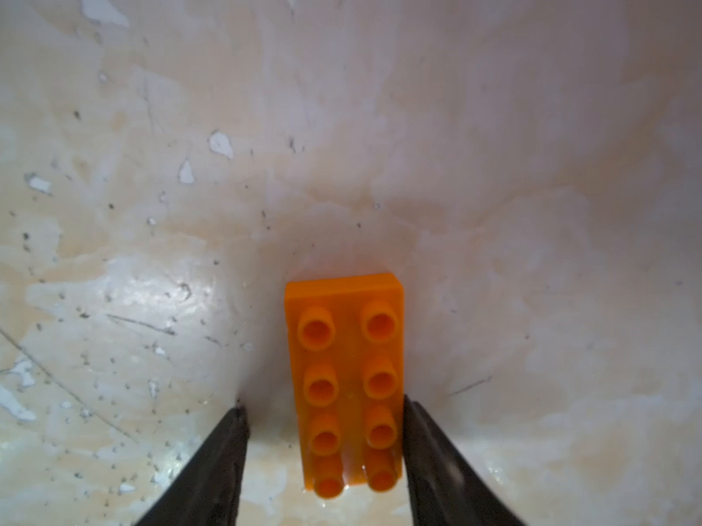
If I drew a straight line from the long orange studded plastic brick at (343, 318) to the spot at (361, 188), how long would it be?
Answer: Around 3.3 cm.
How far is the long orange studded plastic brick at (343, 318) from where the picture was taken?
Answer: 7.8 cm from the camera.
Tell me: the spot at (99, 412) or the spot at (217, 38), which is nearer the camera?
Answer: The spot at (217, 38) is the nearer one.
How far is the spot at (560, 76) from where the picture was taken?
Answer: 7.9 cm from the camera.
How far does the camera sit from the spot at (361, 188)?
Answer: Close to 7.9 cm.
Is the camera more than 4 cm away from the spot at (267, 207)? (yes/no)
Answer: yes
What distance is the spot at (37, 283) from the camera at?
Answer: 7.2 cm.
